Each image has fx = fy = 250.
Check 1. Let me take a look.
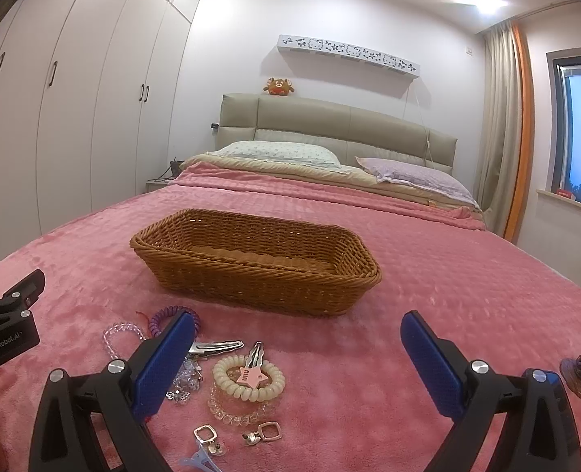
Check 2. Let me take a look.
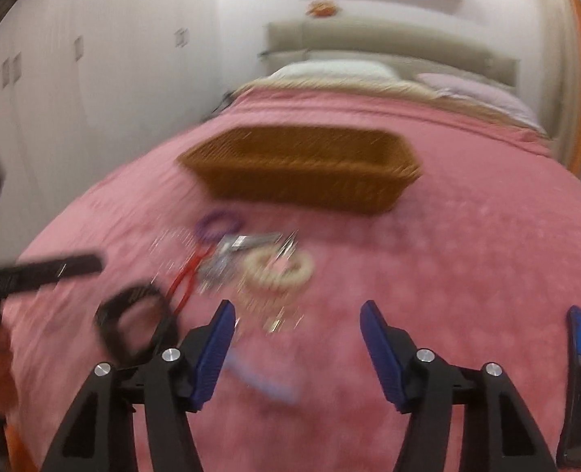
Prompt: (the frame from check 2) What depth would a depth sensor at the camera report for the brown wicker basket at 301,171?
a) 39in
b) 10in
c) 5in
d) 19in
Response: b) 10in

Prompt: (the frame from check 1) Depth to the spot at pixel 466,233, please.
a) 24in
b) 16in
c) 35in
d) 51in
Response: c) 35in

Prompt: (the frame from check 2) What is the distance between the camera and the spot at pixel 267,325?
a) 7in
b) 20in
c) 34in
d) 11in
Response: a) 7in

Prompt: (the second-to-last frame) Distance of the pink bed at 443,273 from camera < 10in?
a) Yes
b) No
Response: b) No

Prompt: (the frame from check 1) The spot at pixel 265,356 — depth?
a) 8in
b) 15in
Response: a) 8in

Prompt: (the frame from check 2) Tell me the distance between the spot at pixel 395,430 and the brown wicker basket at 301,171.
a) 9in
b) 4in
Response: a) 9in

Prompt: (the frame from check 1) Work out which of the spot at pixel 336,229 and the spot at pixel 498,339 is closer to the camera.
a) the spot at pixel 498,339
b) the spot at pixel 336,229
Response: a) the spot at pixel 498,339

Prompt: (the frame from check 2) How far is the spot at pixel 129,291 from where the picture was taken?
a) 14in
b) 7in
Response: b) 7in

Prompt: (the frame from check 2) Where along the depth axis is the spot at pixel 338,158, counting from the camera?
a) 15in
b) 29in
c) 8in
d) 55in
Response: a) 15in

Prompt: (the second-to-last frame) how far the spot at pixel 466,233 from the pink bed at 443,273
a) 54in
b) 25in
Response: b) 25in

